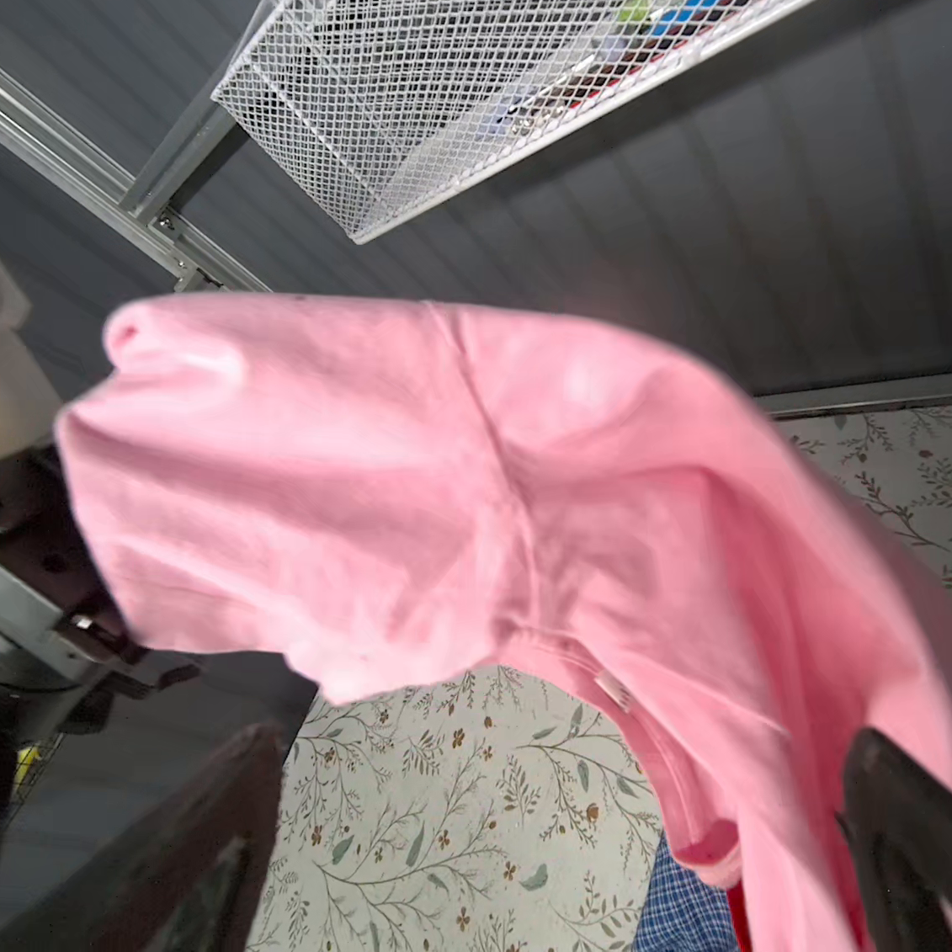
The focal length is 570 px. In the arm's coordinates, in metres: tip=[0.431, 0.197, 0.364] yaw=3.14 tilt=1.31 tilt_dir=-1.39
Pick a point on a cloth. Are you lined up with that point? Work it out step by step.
Cloth: at (403, 494)
Spot straight below the gripper: (935, 943)
Gap right in the image: about -0.058 m
Gap up in the image: about 0.082 m
Image right, in the arm's axes = (cos(yaw), sin(yaw)) = (cos(3.14), sin(3.14)) = (-1.000, 0.002)
Image up, in the arm's axes = (-sin(yaw), cos(yaw)) = (-0.002, -1.000)
Move = gap right * image right + gap up * image up = -0.058 * (-1.000, 0.002) + 0.082 * (-0.002, -1.000) = (0.058, -0.082) m
Target = tip + move = (0.431, 0.197) + (0.058, -0.082) = (0.489, 0.115) m
Distance to move = sqrt(0.058^2 + (-0.082)^2) = 0.100 m
Lined up (within 0.02 m)? 0.100 >= 0.02, so no
